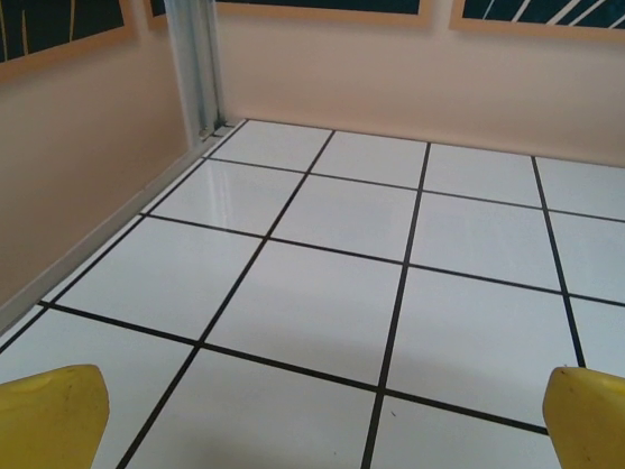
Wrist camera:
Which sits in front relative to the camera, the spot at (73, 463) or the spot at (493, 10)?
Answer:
It looks like the spot at (73, 463) is nearer.
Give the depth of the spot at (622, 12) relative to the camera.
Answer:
38 centimetres, roughly.
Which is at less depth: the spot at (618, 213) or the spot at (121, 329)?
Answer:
The spot at (121, 329) is the nearer one.
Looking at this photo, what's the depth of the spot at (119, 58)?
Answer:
Somewhere near 40 centimetres.
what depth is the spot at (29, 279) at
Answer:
Estimated at 33 centimetres.
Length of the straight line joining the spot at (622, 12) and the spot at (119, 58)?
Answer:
My estimate is 45 centimetres.
